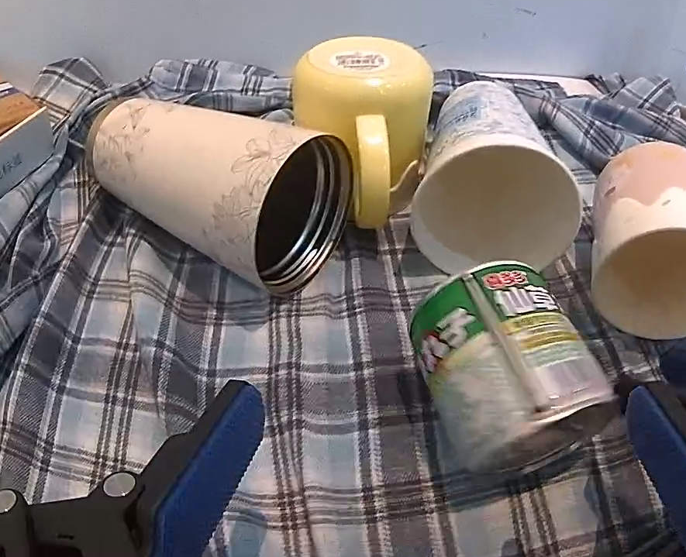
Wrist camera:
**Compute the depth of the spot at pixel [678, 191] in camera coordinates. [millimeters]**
192mm

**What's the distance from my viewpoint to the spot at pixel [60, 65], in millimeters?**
355mm

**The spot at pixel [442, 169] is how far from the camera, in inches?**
8.6in

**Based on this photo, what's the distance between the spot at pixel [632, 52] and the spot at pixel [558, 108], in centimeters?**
25.8cm

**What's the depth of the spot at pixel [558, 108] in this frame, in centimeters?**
33.5cm

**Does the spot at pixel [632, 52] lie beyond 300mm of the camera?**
yes

